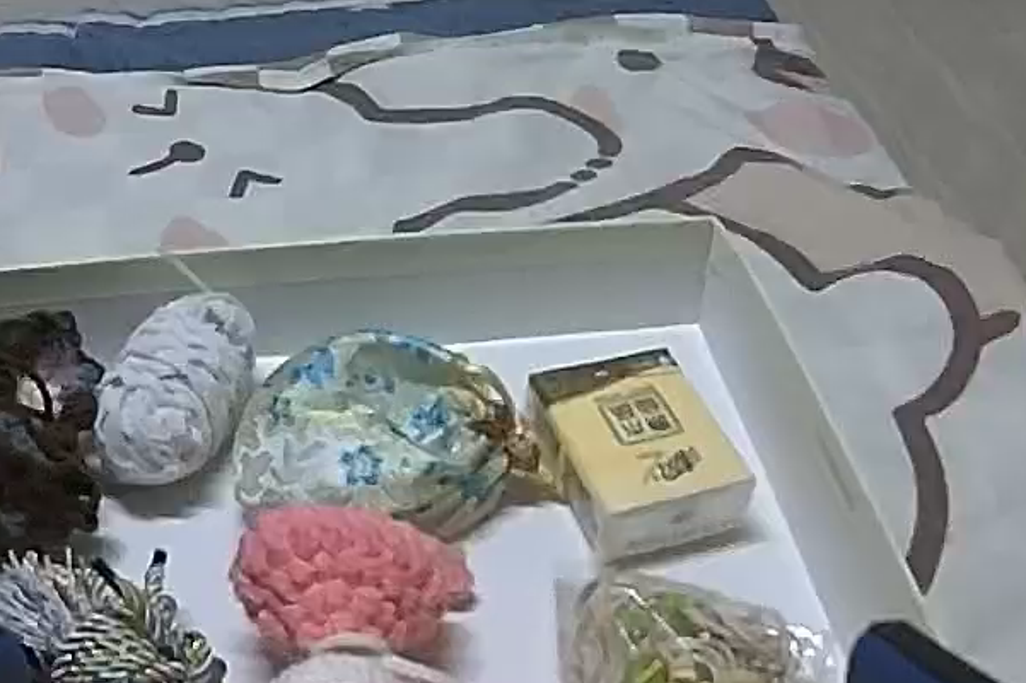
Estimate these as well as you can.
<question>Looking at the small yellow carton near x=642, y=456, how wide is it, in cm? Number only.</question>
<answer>5.6</answer>
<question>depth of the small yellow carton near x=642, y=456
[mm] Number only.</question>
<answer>407</answer>
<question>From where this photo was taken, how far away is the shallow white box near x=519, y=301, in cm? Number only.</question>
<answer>49.2</answer>
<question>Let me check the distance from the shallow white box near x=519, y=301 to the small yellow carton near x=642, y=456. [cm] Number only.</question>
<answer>10.5</answer>
